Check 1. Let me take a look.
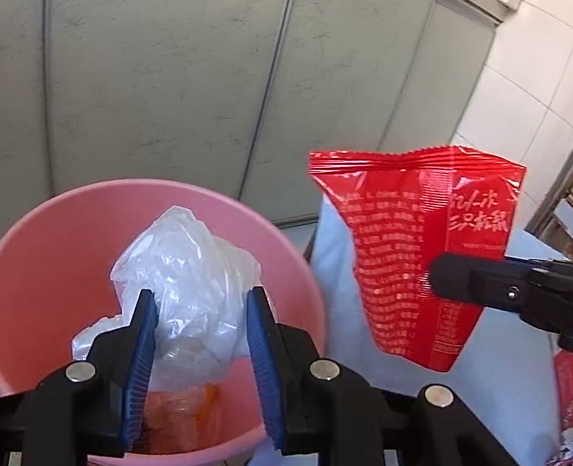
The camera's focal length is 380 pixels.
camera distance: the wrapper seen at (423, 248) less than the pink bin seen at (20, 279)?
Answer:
yep
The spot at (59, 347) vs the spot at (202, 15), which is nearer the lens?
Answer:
Going with the spot at (59, 347).
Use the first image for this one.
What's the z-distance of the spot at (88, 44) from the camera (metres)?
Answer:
It's roughly 0.449 m from the lens.
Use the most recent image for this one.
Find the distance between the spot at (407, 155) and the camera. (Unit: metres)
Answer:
Maybe 0.147 m.
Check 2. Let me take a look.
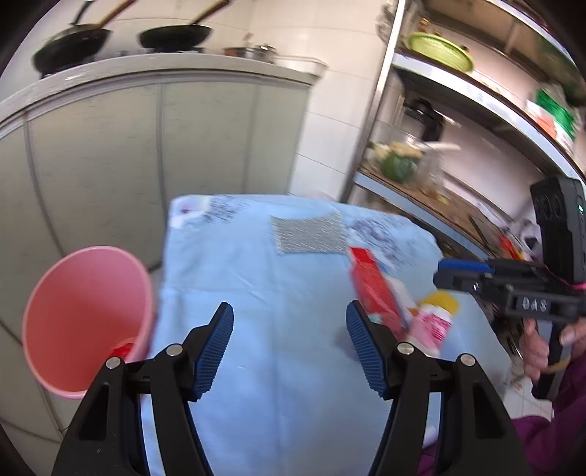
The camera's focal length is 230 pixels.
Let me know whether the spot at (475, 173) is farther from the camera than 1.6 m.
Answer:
nope
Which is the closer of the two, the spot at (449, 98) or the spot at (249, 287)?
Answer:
The spot at (249, 287).
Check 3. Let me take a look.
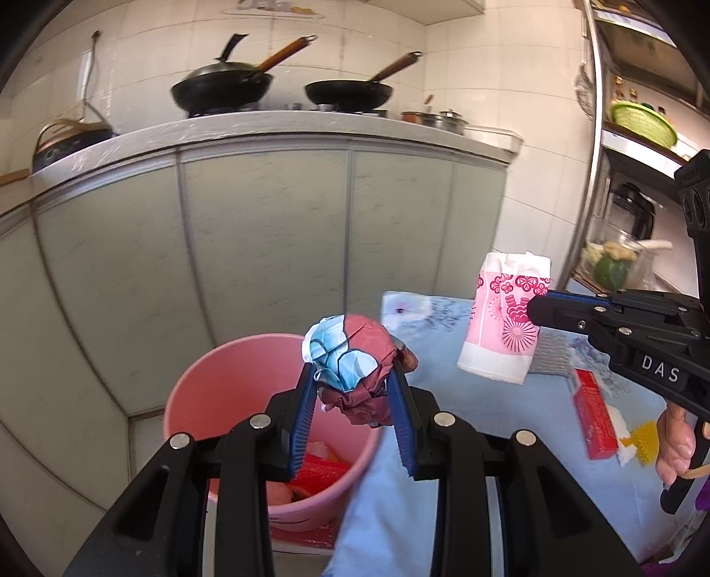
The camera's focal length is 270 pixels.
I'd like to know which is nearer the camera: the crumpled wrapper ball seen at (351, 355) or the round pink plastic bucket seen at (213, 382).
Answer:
The crumpled wrapper ball is closer.
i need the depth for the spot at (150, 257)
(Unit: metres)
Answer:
It's about 0.463 m away.
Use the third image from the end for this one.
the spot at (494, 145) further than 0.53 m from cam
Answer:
yep
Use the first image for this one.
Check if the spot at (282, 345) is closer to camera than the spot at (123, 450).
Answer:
nope
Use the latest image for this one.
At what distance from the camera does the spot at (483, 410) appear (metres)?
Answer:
The depth is 0.263 m.
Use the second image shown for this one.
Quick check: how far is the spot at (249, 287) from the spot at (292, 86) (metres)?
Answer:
That's roughly 0.968 m.
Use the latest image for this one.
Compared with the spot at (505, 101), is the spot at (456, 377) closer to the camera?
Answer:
yep
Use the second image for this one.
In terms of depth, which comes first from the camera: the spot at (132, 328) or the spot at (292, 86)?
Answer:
It's the spot at (132, 328).
